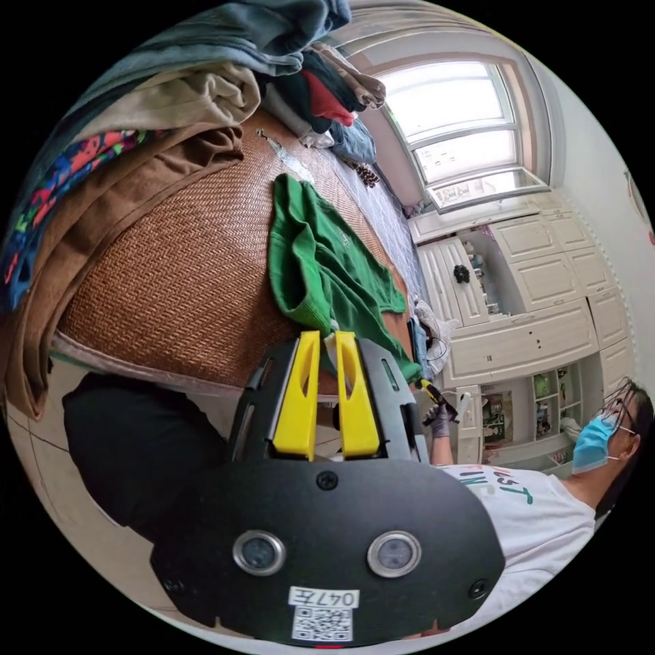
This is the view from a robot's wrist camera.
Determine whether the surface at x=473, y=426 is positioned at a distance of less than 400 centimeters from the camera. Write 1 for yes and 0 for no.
1
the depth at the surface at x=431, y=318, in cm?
213.7 centimeters
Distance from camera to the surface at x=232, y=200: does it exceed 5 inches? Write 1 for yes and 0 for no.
1
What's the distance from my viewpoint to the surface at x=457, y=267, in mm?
2589 millimeters
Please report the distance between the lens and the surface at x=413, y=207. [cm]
334.1 centimeters
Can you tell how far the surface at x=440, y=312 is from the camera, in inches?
106.5 inches
